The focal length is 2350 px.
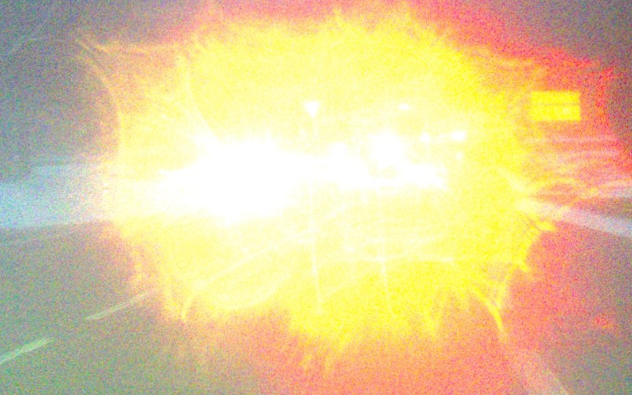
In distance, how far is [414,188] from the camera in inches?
1707

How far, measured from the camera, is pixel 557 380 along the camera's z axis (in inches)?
627

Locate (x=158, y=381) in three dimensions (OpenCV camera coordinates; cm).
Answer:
(-101, 118, 1511)

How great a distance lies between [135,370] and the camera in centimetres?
1570

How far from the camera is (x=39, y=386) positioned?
14466 millimetres

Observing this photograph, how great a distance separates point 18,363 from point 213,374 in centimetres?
134

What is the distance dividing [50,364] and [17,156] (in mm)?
46484

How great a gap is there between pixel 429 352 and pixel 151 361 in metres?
2.59

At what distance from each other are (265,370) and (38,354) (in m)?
1.81

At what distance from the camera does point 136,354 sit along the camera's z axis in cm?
1699

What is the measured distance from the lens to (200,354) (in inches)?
682

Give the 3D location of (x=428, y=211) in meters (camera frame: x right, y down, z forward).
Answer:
(2.08, 0.26, 43.49)

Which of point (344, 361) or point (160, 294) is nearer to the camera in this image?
point (344, 361)

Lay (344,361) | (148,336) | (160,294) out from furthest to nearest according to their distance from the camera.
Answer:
(160,294), (148,336), (344,361)

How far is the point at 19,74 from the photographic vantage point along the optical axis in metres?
62.0

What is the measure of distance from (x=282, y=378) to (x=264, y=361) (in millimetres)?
893

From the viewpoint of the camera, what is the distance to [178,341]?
60.6 ft

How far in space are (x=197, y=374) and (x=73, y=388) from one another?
4.73 ft

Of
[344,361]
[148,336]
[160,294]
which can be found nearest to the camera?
[344,361]

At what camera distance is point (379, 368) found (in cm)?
1682

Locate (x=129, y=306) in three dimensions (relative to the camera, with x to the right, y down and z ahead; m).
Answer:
(-1.70, 0.99, 21.37)
